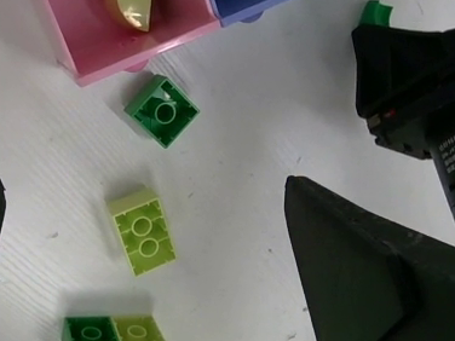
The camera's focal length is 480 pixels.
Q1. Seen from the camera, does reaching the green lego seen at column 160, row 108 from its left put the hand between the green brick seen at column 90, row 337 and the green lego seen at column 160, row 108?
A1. Yes.

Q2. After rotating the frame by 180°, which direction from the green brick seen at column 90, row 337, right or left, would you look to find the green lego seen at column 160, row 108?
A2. Left.

